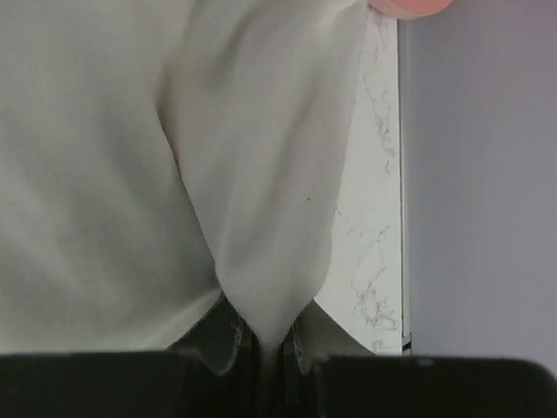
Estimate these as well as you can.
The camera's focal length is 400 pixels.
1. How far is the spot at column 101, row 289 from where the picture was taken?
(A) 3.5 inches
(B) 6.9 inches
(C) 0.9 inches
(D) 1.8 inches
(B)
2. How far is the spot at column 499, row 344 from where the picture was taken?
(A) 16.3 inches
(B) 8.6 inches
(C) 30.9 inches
(A)
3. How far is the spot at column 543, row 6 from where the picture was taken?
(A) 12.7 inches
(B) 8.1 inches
(A)
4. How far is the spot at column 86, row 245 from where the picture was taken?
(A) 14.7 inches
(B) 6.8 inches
(B)
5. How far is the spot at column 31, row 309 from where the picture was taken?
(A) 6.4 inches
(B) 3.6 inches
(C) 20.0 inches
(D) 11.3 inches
(A)
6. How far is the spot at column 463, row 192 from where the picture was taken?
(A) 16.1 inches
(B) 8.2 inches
(A)
